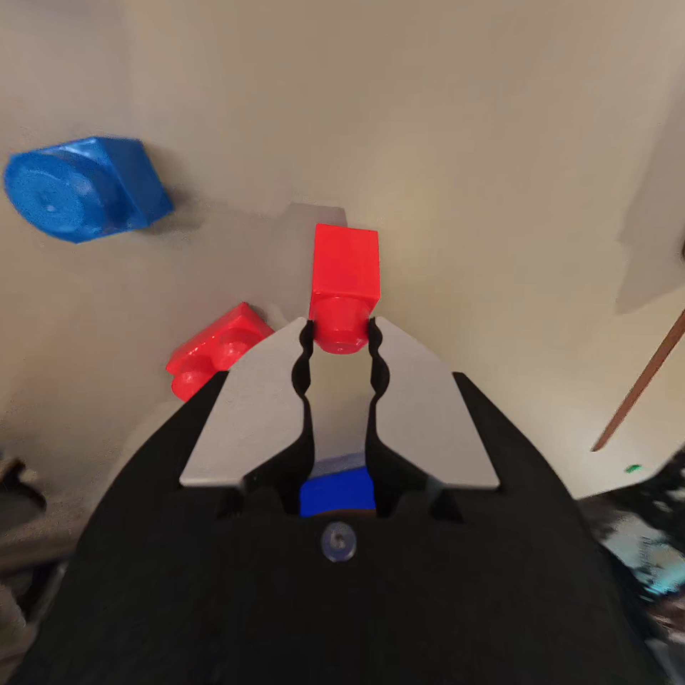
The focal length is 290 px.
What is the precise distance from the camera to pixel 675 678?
1.821 metres

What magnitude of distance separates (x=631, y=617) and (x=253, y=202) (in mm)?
3760

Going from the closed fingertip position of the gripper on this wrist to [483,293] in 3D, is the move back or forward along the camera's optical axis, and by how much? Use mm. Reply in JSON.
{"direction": "forward", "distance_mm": 71}

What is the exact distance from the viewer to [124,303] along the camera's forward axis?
0.171 metres

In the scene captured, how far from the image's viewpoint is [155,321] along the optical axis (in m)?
0.181

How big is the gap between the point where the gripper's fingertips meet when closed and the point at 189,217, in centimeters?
9.9

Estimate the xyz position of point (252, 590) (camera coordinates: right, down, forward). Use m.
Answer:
(-0.014, 0.038, 0.044)

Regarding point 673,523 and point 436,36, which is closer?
point 436,36

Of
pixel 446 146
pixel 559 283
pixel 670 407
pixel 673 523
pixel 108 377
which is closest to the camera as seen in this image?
pixel 446 146

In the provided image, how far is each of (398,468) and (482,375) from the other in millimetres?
230

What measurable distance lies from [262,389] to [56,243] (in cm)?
15.2

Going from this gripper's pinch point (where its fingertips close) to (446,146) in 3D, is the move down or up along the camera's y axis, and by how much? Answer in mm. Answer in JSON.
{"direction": "up", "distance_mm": 97}

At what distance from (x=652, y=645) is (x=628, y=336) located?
3.280 meters

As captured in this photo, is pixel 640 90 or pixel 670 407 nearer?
pixel 640 90

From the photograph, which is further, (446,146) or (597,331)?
(597,331)

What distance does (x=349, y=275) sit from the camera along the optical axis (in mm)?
131

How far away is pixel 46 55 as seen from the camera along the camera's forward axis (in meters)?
0.113

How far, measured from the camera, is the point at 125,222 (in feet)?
0.376

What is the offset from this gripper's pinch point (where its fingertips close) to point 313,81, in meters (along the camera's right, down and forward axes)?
(-0.013, -0.110, -0.012)

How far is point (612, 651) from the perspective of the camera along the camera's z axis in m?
0.040

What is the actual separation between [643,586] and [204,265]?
431.6cm

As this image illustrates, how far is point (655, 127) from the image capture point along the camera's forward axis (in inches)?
6.69

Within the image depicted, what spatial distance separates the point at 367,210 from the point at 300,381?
116 millimetres

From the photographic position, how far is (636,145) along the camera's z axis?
174 millimetres

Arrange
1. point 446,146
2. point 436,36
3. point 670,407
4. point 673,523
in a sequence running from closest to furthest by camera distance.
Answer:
point 436,36 → point 446,146 → point 670,407 → point 673,523

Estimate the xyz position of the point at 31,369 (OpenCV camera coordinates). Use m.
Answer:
(-0.199, 0.017, 0.184)

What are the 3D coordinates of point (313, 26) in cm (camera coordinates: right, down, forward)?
(-1.2, -13.4, 12.2)
